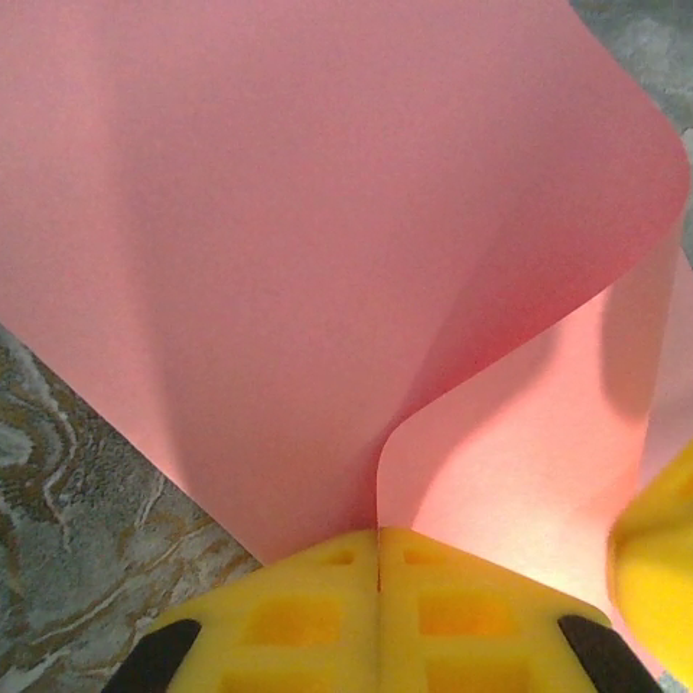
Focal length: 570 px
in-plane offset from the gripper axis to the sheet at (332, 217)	Left 0.3 in and up 2.1 in
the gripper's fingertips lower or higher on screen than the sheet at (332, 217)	Lower
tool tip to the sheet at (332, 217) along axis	0.6 in
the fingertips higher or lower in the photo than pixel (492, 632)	Higher
